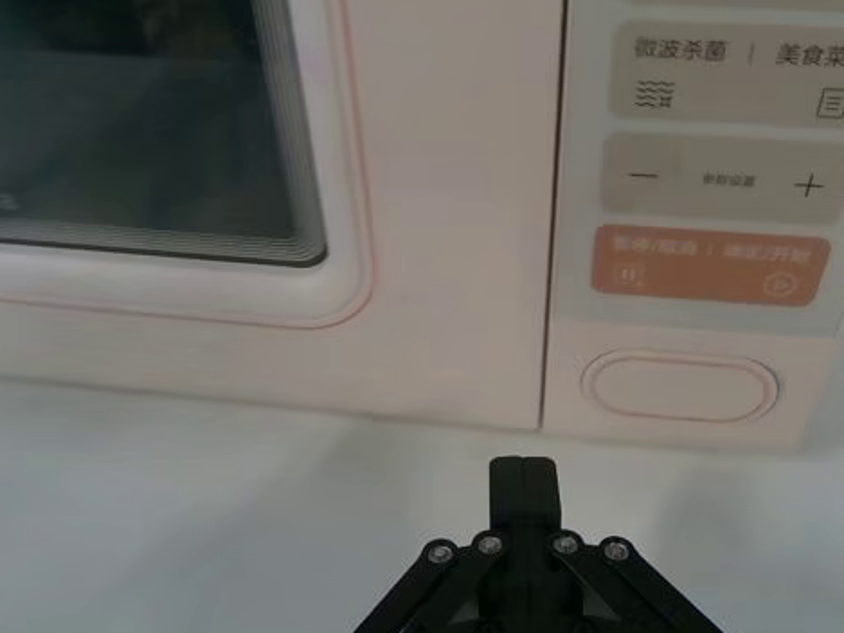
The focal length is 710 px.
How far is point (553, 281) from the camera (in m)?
0.193
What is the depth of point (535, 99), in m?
0.162
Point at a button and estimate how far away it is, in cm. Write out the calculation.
Pixel: (682, 385)
Edge pixels: (581, 381), (777, 394)
Size in pixels = sqrt((777 - 581)^2 + (394 - 381)^2) = 196 px
Real size: about 5.7 cm
Distance = focal length * real size / size in pixels = 710 * 5.7 / 196 = 20.6 cm
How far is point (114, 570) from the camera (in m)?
0.207
